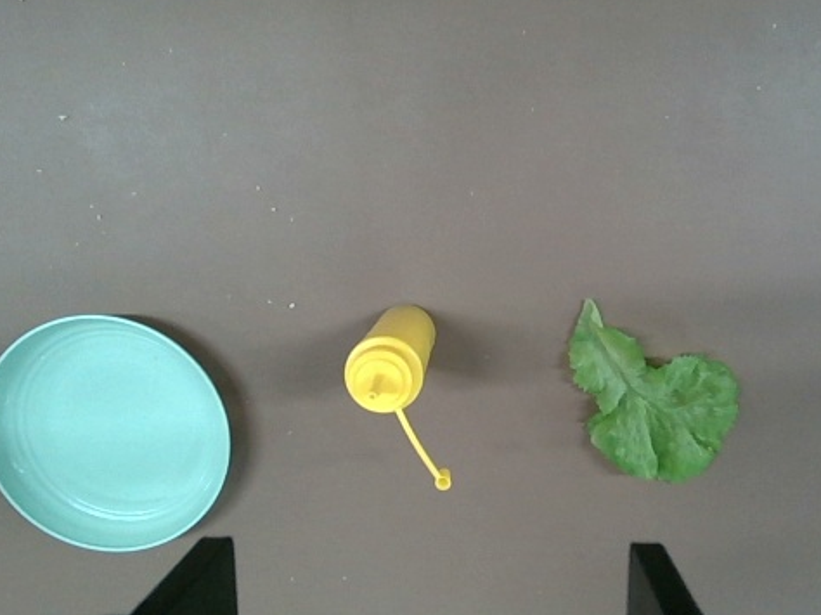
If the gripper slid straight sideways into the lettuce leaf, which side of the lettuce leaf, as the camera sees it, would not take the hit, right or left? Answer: right
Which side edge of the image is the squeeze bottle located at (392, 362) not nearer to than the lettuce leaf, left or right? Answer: right
